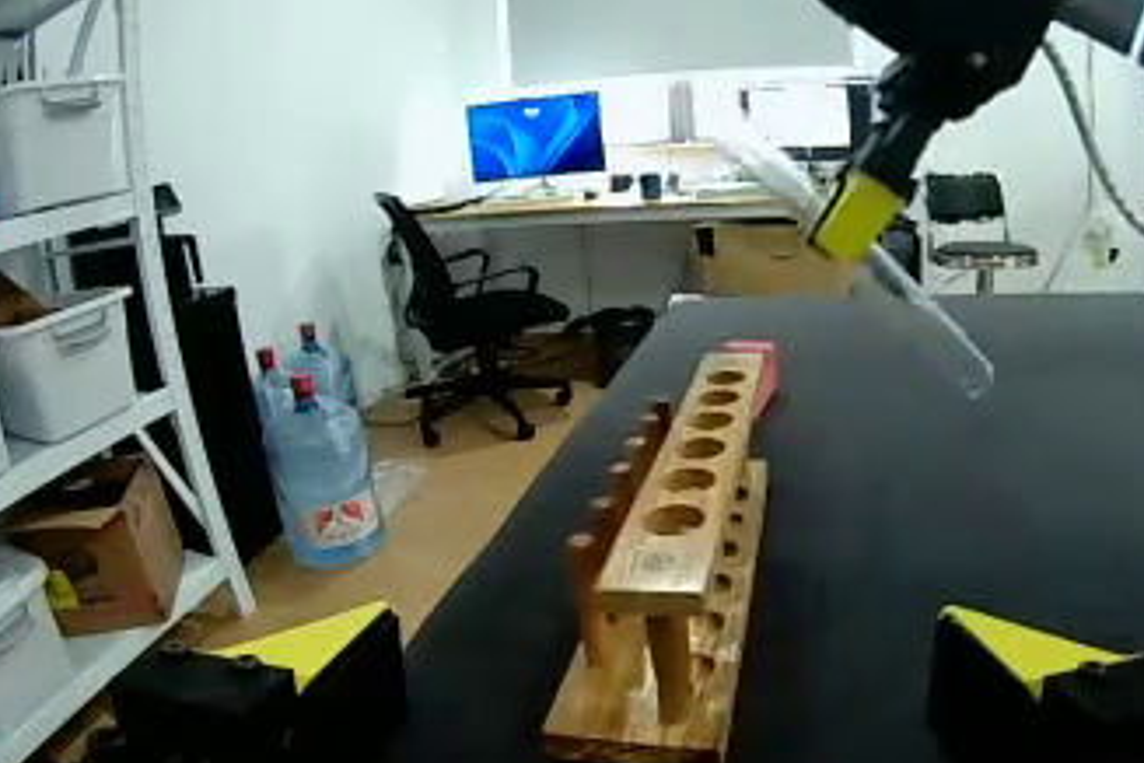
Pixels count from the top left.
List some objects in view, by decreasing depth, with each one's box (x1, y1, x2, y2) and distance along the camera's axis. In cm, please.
- computer monitor: [465, 91, 605, 182], 298.5 cm
- black office chair: [924, 172, 1039, 294], 234.5 cm
- black office chair: [374, 192, 570, 448], 229.9 cm
- blue water bottle: [269, 371, 381, 570], 166.1 cm
- cardboard box: [3, 455, 185, 637], 108.6 cm

